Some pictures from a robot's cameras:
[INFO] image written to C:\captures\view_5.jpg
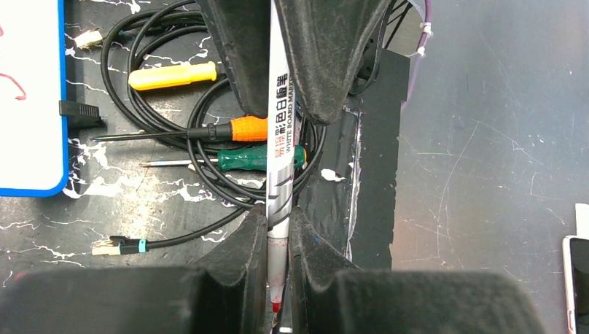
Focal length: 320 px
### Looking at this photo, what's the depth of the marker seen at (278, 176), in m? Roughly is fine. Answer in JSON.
{"result_m": 0.12}

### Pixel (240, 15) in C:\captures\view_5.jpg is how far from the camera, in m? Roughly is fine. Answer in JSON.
{"result_m": 0.11}

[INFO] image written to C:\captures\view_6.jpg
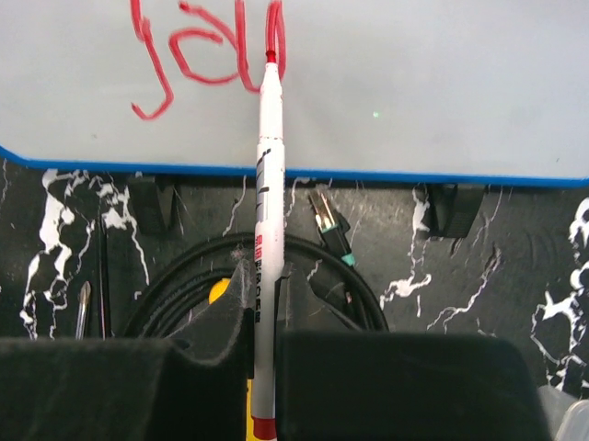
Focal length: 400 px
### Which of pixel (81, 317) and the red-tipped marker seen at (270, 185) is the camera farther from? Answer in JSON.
{"result": "pixel (81, 317)"}

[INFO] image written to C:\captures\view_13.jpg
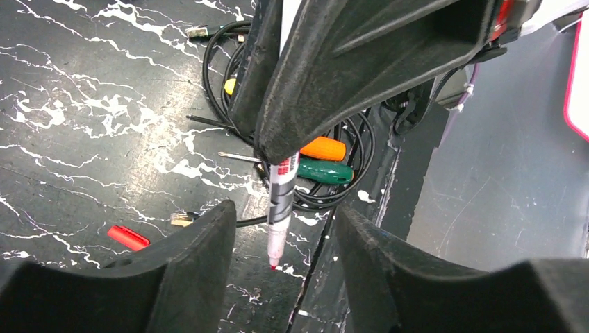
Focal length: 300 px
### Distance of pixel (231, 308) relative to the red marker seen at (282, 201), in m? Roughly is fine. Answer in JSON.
{"result_m": 0.27}

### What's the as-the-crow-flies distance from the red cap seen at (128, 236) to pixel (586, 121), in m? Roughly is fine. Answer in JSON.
{"result_m": 0.77}

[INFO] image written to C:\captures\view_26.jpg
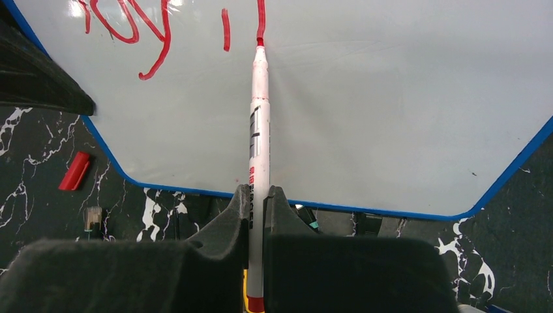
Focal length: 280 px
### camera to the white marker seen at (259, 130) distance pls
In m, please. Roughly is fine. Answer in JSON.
{"result_m": 0.14}

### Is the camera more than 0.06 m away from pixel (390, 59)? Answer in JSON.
{"result": true}

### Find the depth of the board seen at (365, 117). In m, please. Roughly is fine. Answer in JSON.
{"result_m": 0.17}

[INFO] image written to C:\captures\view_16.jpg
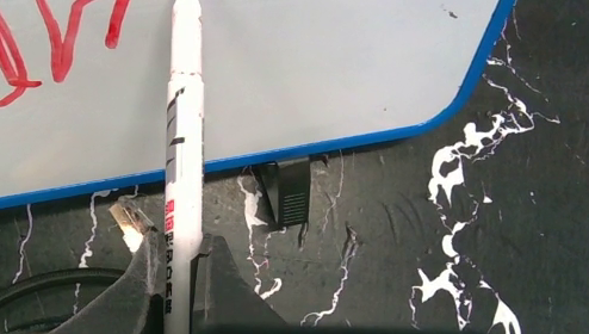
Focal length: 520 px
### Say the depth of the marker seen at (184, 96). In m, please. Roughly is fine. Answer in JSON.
{"result_m": 0.13}

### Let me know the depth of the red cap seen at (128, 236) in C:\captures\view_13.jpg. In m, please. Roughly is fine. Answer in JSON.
{"result_m": 0.30}

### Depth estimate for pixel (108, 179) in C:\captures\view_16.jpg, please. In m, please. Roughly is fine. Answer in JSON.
{"result_m": 0.18}

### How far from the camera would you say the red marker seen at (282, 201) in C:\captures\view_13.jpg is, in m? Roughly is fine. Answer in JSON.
{"result_m": 0.12}

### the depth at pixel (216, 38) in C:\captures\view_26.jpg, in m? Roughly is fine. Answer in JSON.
{"result_m": 0.14}

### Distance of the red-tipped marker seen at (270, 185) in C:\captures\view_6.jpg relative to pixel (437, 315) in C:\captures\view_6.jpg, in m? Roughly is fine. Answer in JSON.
{"result_m": 0.13}

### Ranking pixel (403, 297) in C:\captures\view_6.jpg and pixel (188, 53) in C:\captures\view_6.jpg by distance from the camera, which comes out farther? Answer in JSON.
{"result": "pixel (403, 297) in C:\\captures\\view_6.jpg"}

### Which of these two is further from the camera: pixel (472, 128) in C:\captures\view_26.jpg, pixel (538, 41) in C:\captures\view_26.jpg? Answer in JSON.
{"result": "pixel (472, 128) in C:\\captures\\view_26.jpg"}

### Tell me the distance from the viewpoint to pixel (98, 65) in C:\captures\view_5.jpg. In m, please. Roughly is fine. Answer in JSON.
{"result_m": 0.30}

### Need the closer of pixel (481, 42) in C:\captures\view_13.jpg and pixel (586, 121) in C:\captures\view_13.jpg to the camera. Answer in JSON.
{"result": "pixel (481, 42) in C:\\captures\\view_13.jpg"}

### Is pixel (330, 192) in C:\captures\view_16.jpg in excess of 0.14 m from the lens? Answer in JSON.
{"result": true}

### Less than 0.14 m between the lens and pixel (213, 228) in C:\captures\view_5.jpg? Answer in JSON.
{"result": false}

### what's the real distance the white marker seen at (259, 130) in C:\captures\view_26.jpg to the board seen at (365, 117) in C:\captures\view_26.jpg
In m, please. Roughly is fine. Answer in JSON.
{"result_m": 0.07}

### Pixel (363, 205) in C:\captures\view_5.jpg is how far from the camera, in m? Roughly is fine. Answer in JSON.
{"result_m": 0.36}

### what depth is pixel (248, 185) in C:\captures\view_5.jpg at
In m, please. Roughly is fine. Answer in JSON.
{"result_m": 0.32}

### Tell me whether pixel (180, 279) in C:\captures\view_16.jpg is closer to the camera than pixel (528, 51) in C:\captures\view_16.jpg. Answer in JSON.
{"result": true}

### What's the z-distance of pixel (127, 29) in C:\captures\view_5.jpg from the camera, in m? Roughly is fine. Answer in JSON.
{"result_m": 0.31}

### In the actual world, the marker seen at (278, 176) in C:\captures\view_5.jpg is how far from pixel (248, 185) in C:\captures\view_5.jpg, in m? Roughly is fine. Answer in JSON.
{"result_m": 0.21}

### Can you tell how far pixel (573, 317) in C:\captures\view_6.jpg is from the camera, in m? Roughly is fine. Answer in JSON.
{"result_m": 0.21}

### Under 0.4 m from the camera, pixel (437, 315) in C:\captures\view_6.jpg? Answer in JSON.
{"result": true}

